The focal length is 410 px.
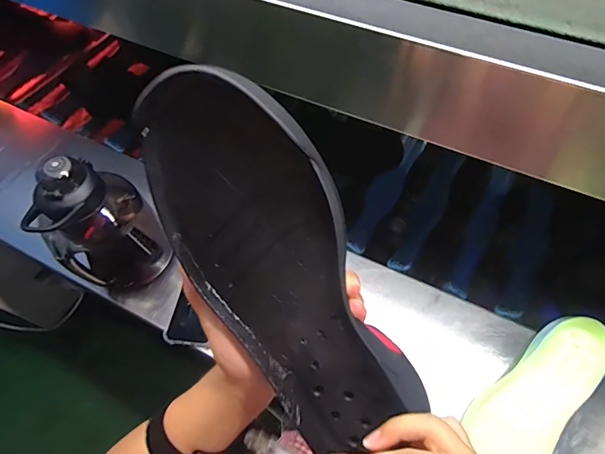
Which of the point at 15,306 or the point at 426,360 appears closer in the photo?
the point at 426,360

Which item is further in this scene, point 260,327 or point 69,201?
point 69,201

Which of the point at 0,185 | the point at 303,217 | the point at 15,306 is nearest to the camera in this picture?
the point at 303,217

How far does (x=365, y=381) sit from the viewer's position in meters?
0.289

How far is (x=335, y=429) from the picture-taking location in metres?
0.306

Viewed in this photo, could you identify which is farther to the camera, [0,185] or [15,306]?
[15,306]

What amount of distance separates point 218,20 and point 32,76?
0.789m

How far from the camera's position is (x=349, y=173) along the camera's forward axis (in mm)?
783

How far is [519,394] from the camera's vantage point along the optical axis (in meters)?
0.501

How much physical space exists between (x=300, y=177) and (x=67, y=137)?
95.3 centimetres

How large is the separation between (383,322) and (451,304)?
0.108 m

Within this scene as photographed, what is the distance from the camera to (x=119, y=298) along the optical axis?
70.7cm

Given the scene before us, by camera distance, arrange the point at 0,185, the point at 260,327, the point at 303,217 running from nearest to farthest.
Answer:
the point at 303,217 → the point at 260,327 → the point at 0,185

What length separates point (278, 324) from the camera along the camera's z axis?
0.956 ft

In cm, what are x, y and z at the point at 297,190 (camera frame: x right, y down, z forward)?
(-0.1, -2.3, 25.4)

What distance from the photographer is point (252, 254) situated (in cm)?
28.0

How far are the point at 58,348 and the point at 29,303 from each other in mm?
234

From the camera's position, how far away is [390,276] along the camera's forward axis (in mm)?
629

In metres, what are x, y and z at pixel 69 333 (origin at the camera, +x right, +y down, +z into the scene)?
(-0.735, 0.343, 1.432)

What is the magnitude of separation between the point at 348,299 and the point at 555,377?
40.8 cm

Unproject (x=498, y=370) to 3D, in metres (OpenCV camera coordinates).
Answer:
(0.273, 0.197, 0.532)

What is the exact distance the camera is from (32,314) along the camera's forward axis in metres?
1.314

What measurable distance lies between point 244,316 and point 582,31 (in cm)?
31.9
